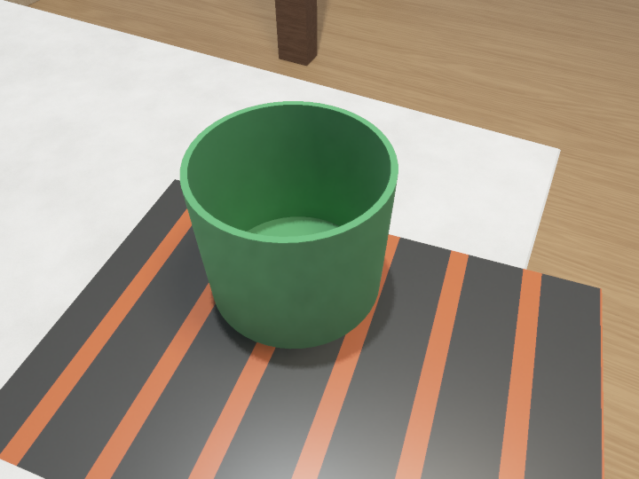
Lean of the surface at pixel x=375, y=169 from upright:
1 degree
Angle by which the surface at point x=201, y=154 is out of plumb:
0 degrees
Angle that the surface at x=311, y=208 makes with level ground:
89 degrees
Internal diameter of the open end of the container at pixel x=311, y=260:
119 mm
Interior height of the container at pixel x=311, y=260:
105 mm
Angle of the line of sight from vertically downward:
42 degrees
